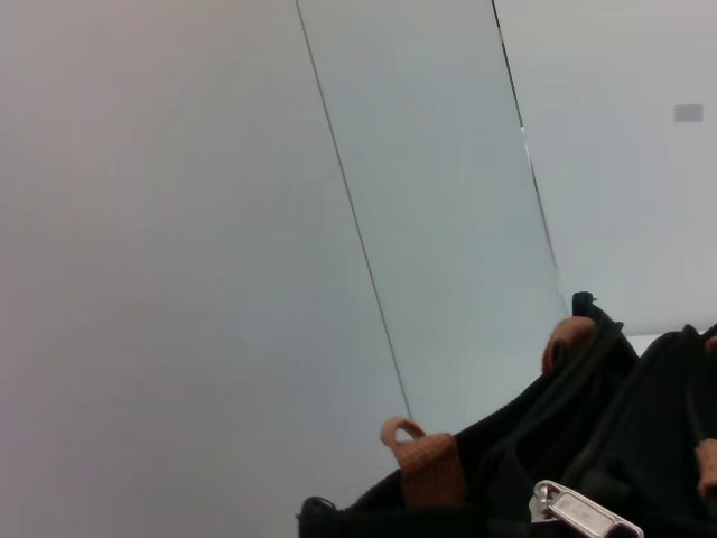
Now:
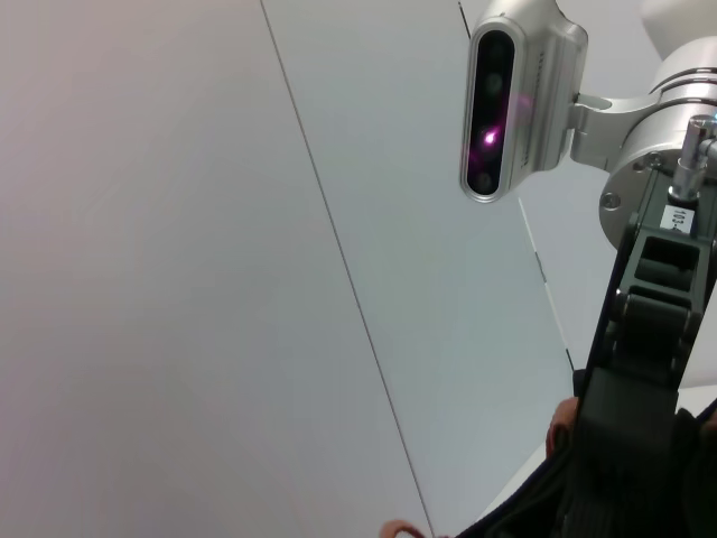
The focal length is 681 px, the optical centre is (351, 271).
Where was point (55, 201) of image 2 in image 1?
[61, 94]
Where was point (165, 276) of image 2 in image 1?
[171, 180]
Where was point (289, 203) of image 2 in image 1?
[297, 116]
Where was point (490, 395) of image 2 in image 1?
[486, 324]
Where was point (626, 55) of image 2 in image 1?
out of view
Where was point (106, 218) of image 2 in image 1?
[113, 115]
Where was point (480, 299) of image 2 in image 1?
[482, 230]
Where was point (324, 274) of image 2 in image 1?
[330, 192]
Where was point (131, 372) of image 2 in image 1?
[136, 274]
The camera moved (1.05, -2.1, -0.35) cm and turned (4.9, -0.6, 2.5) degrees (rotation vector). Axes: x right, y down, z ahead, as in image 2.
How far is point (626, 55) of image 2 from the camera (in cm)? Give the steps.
Match in image 1: out of view, so can't triangulate
Estimated depth ~ 78.7 cm
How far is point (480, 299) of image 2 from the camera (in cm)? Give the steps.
Match in image 1: (482, 230)
Lens distortion: small
With the camera's turn undone = (482, 230) rotated by (-4.9, 0.6, -2.5) degrees = (489, 282)
Parallax in y = 282 - 299 = -17 px
Pixels from centre = 282 - 271 = 11 px
Depth = (focal length * move down - pixels from centre * move ahead) / parallax = (681 * (-2.1) - 11 * (-0.35)) / (-17) = (-1430.1 - (-3.85)) / (-17) = -1426.25 / (-17) = 83.9 cm
